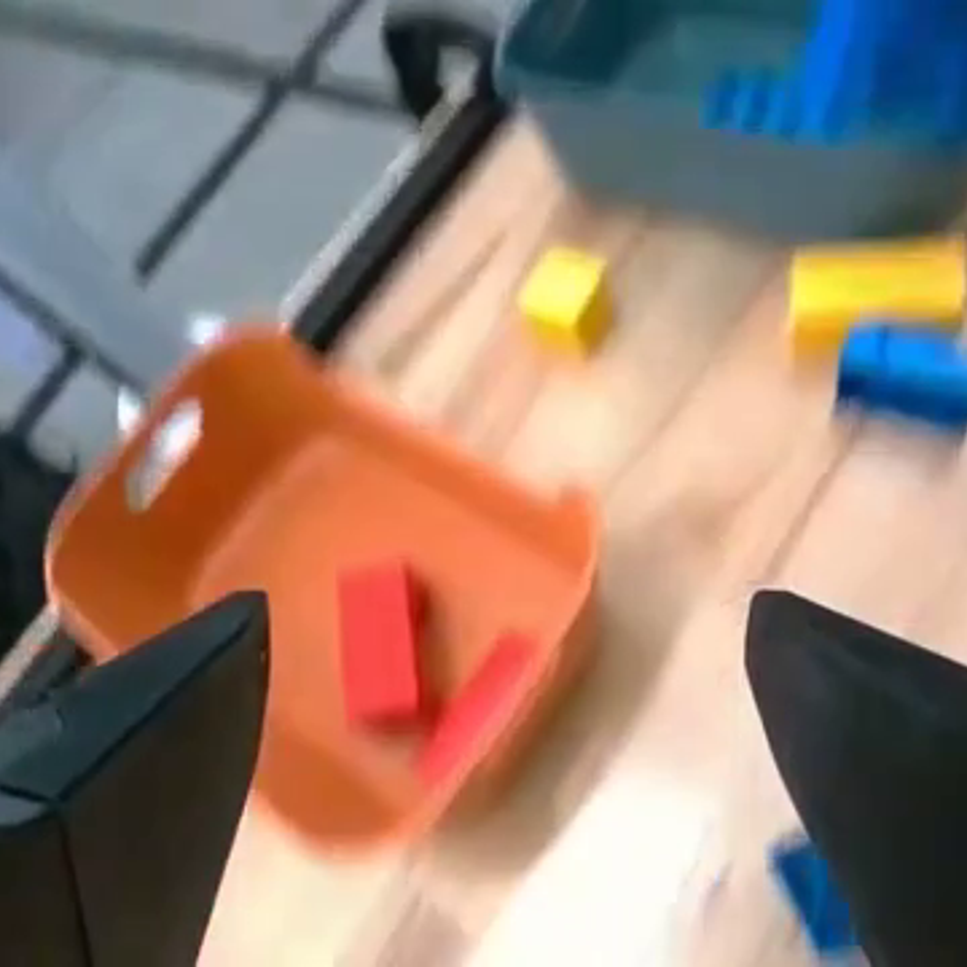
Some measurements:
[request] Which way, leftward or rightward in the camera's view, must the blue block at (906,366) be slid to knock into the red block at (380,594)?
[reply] leftward
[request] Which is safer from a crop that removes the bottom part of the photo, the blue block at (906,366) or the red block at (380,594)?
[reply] the blue block
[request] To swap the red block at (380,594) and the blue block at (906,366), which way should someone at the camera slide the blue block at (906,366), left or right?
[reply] left
